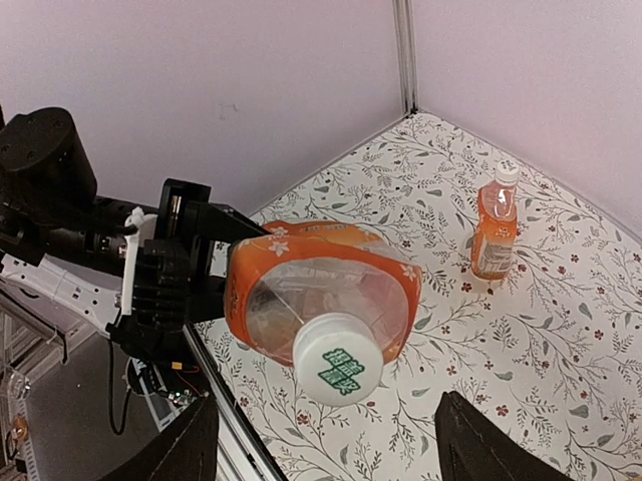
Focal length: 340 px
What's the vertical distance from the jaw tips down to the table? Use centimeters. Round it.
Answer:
Roughly 37cm.
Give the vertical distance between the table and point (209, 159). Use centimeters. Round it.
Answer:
Roughly 14cm.
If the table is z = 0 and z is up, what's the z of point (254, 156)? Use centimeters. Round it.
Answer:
Roughly 9cm.
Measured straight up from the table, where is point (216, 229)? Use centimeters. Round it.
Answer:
Roughly 33cm.
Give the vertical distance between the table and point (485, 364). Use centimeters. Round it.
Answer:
Roughly 0cm.
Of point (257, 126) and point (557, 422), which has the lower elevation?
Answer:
Point (557, 422).
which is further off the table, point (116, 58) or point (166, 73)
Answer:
Point (116, 58).
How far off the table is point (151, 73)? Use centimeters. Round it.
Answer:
Roughly 33cm.
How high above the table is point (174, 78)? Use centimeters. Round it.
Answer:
Roughly 31cm.
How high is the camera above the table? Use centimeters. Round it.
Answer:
Roughly 47cm.
